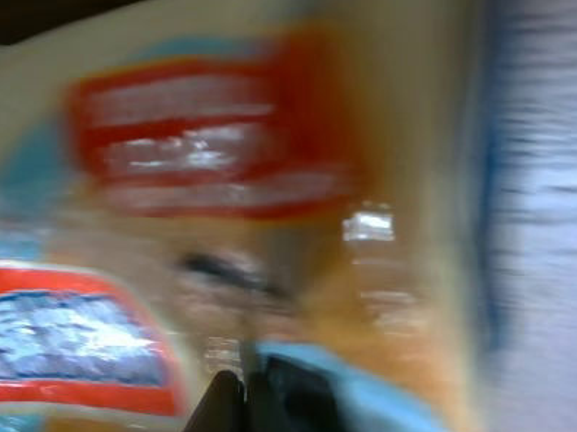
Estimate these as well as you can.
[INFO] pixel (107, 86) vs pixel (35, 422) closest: pixel (107, 86)
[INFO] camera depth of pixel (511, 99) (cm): 9
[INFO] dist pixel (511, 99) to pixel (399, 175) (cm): 2
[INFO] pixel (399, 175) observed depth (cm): 10
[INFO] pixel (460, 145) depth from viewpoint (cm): 9
